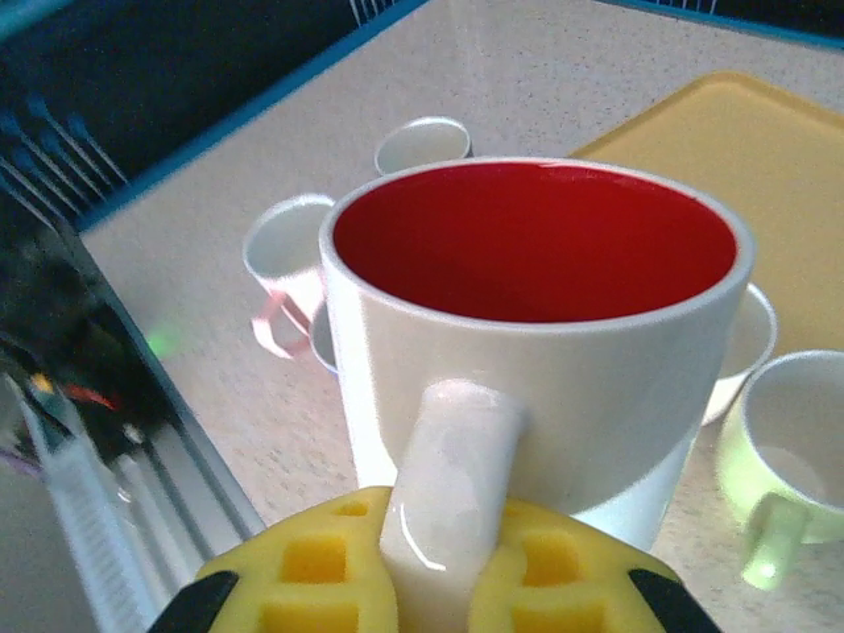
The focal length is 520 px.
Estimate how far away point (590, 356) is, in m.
0.071
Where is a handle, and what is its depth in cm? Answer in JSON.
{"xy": [450, 493], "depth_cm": 6.6}
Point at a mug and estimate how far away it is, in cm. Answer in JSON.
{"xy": [781, 447], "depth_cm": 32.3}
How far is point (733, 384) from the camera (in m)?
0.262
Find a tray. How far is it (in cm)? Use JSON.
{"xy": [733, 137], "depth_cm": 48.6}
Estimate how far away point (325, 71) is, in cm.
74.3
